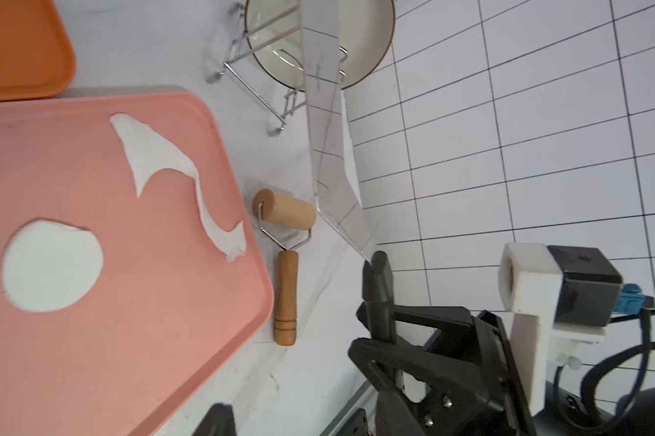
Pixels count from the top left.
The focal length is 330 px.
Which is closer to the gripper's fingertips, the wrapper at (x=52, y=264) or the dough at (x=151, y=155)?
The wrapper
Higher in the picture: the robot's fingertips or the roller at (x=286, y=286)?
The roller at (x=286, y=286)
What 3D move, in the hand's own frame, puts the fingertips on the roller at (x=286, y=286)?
8 millimetres to the right, 196 millimetres down, 314 millimetres forward
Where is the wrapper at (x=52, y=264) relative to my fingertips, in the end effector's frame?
181 millimetres to the left, 56 millimetres down, 155 millimetres forward
